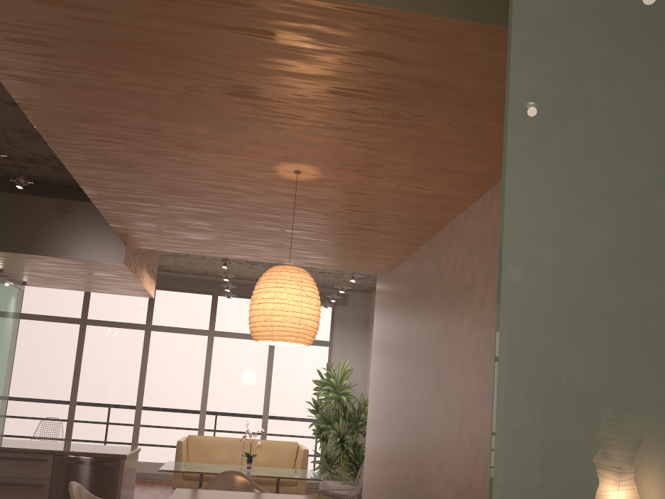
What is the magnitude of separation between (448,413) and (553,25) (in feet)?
10.9

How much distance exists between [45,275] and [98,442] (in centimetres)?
384

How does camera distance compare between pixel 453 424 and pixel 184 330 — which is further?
pixel 184 330

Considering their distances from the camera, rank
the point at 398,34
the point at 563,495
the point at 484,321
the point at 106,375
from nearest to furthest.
the point at 563,495 → the point at 398,34 → the point at 484,321 → the point at 106,375

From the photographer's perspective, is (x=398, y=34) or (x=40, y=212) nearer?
(x=398, y=34)

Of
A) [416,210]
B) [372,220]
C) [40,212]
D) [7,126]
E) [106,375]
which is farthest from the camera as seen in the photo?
[106,375]

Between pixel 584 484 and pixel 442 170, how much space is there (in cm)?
283

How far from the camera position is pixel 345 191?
160 inches

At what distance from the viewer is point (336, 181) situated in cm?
390

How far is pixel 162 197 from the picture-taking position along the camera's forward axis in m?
4.51

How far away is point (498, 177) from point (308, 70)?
1449 millimetres

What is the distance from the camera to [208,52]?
260 centimetres

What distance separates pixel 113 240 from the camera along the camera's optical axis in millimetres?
6133

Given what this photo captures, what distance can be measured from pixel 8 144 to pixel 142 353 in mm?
5361

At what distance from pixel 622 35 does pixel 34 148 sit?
5.37 m

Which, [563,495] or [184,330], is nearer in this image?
[563,495]

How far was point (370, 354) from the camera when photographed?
10.3 m

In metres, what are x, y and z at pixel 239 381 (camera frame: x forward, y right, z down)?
(10.26, -1.55, 2.19)

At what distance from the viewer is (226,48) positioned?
256 cm

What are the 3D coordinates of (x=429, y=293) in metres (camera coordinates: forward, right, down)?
(4.83, 0.75, 0.34)

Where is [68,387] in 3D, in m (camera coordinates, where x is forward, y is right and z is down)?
(9.86, -4.21, 2.19)

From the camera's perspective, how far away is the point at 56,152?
3.82 metres

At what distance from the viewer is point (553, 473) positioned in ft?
2.91
